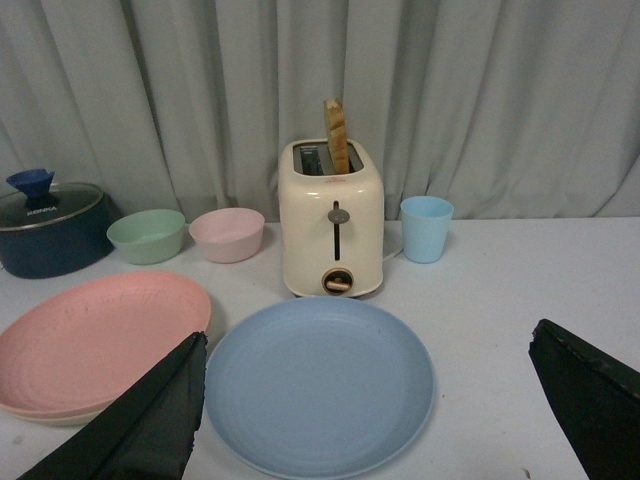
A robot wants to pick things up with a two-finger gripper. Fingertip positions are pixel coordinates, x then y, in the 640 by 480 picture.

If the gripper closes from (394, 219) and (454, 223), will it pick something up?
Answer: Yes

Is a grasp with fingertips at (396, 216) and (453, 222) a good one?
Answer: Yes

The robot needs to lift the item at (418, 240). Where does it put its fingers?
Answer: [[393, 220], [455, 227]]

